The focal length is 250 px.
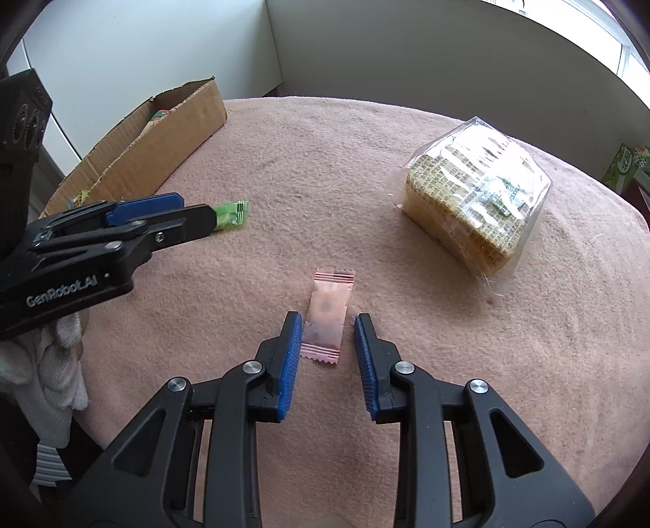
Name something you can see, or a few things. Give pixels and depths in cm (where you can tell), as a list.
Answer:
- clear-wrapped biscuit pack (475, 195)
- pink blanket (325, 183): 18.1 cm
- pink sachet (327, 317): 12.4 cm

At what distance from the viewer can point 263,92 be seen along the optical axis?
59.7cm

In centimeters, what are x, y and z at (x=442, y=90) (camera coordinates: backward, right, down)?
(-49.6, 30.2, -43.4)

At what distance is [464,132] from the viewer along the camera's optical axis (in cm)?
13.9

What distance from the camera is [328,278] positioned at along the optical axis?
0.138m

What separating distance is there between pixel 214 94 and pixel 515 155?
302mm

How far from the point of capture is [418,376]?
7.1 cm

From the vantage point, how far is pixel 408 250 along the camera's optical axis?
0.144m

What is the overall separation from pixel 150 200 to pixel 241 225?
69 millimetres

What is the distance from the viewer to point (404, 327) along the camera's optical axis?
12.0 cm

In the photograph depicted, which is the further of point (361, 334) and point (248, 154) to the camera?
point (248, 154)

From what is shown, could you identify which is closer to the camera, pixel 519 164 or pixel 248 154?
pixel 519 164

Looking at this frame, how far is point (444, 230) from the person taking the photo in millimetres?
131

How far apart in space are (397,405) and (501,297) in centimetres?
10.3

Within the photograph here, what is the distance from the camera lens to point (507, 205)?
0.114 m

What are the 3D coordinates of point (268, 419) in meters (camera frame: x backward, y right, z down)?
(-0.062, -0.017, 0.049)

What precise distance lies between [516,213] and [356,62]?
0.645 m
